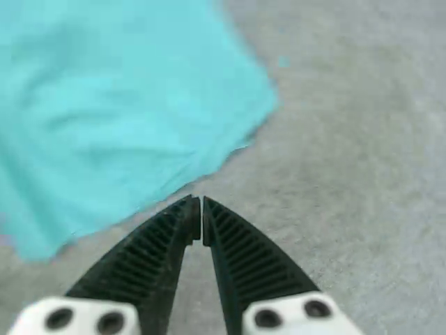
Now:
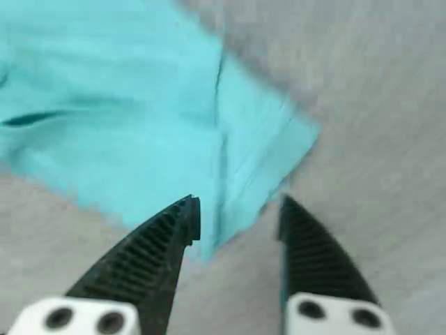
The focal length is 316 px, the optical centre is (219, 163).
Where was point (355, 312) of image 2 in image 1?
on the gripper
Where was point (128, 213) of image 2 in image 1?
[99, 143]
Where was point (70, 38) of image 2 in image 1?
out of view
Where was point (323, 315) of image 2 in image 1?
on the gripper
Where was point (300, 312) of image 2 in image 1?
on the gripper
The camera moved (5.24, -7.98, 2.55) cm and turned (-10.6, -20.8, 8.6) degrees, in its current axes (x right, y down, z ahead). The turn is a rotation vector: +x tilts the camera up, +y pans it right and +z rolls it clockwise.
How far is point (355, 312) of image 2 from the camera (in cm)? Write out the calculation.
Same point in image 1: it moves with the camera, so can't triangulate
Estimated depth ≈ 7.5 cm
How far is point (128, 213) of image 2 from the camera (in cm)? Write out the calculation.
Same point in image 1: (99, 143)
Lens distortion: small
With the camera's turn undone = (99, 143) rotated by (10.6, 20.8, -8.6) degrees = (212, 95)
Disparity in y = 95 - 213 = -118 px
Pixels from centre = 95 - 163 = -68 px
Depth = (focal length × move down - pixels from centre × move ahead) / disparity = (316 × (-7.98) - (-68) × 2.55) / (-118) = (-2521.68 - (-173.4)) / (-118) = -2348.28 / (-118) = 19.9 cm
